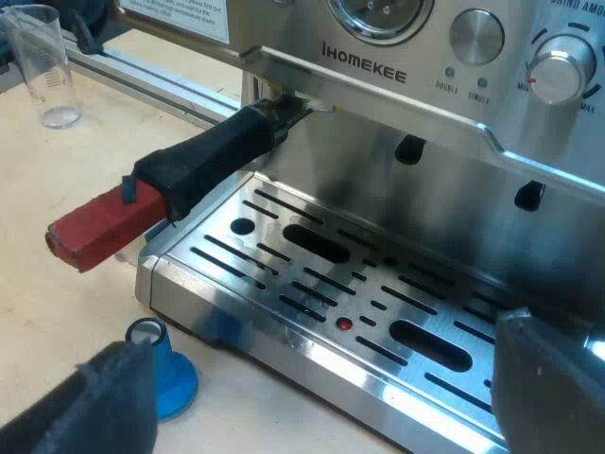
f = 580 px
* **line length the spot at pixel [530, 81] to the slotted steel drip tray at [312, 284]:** 239 mm
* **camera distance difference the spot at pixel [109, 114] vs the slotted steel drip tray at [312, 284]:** 234 mm
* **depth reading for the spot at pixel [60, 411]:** 77 mm
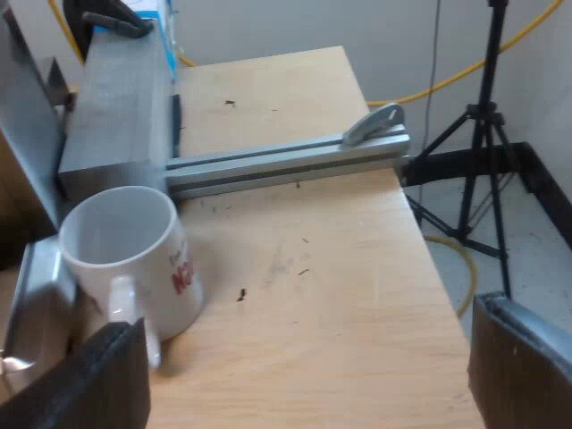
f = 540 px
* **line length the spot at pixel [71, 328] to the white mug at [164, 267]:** 109 mm
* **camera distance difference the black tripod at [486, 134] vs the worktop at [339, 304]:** 725 mm
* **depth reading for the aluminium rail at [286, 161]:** 521 mm
